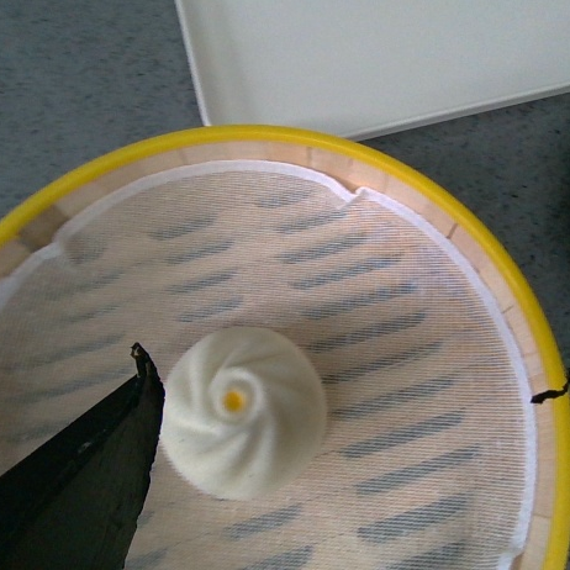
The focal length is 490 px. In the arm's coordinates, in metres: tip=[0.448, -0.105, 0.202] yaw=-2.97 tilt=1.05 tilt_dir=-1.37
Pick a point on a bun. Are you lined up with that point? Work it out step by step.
Bun: pixel (243, 410)
Where the gripper would land if it went straight down: (353, 462)
Error right in the image ≈ -0.034 m
Error up in the image ≈ 0.009 m
Image right, in the arm's axes = (cos(yaw), sin(yaw)) = (cos(-2.97), sin(-2.97)) = (-0.985, -0.171)
Image up, in the arm's axes = (-sin(yaw), cos(yaw)) = (0.171, -0.985)
Move = error right × image right + error up × image up = -0.034 × (-0.985, -0.171) + 0.009 × (0.171, -0.985) = (0.035, -0.003) m
Goal = tip + move = (0.448, -0.105) + (0.035, -0.003) = (0.483, -0.108) m
Length of the move = √(0.035² + (-0.003)²) = 0.035 m
Lined up (within 0.02 m)? 0.035 ≥ 0.02, so no
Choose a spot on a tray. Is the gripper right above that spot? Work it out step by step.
Tray: pixel (420, 40)
Where the gripper would land if it went straight down: (353, 462)
Error right in the image ≈ 0.047 m
Error up in the image ≈ 0.247 m
Image right, in the arm's axes = (cos(yaw), sin(yaw)) = (cos(-2.97), sin(-2.97)) = (-0.985, -0.171)
Image up, in the arm's axes = (-sin(yaw), cos(yaw)) = (0.171, -0.985)
Move = error right × image right + error up × image up = 0.047 × (-0.985, -0.171) + 0.247 × (0.171, -0.985) = (-0.004, -0.251) m
Goal = tip + move = (0.448, -0.105) + (-0.004, -0.251) = (0.444, -0.356) m
Length of the move = √((-0.004)² + (-0.251)²) = 0.251 m
Lined up (within 0.02 m)? 0.251 ≥ 0.02, so no
